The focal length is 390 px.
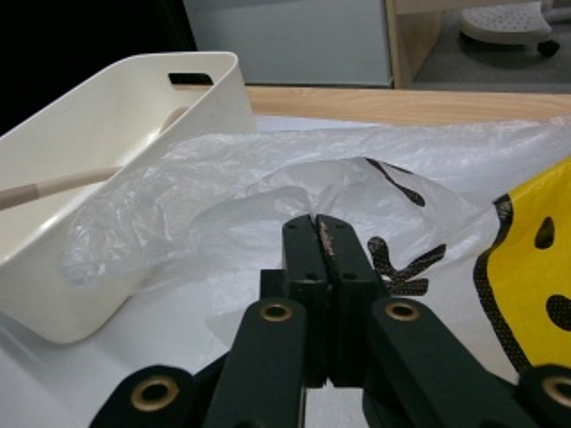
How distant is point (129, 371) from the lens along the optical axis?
0.250 m

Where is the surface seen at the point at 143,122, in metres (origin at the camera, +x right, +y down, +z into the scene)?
(-0.174, -0.113, 0.471)

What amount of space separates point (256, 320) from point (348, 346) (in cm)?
2.1

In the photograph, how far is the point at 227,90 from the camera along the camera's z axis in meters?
0.317

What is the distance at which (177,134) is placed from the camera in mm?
282

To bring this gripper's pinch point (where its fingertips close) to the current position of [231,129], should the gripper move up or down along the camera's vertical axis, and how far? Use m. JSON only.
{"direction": "up", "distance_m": 0.079}

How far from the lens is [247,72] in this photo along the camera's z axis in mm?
1726

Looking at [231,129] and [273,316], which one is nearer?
[273,316]

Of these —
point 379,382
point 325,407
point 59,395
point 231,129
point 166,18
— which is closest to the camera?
point 379,382

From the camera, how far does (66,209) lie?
1.360 feet

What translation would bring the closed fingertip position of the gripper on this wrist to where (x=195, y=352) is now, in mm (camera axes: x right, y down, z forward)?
(-64, 82, 135)

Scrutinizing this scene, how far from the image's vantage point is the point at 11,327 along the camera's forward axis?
0.311 meters

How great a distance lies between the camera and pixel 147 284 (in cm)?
29.4

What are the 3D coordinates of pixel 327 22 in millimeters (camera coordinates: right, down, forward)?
(151, -695, 1402)

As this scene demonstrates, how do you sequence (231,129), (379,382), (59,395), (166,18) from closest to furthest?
(379,382)
(59,395)
(231,129)
(166,18)

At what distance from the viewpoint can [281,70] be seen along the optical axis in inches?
64.75

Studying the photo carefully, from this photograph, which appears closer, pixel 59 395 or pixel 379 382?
pixel 379 382

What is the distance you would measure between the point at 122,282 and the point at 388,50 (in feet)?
4.493

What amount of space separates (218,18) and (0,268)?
1.614m

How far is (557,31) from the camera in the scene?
153.4cm

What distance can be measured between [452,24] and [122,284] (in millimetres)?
2001

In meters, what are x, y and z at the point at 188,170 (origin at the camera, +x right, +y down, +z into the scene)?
(-0.061, -0.028, 0.243)

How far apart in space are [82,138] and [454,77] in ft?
4.806

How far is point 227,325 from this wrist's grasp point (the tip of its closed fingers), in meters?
0.162

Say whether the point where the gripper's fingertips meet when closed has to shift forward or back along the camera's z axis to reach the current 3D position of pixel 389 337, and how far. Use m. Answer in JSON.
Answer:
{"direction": "back", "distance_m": 0.052}

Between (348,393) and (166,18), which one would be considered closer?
(348,393)
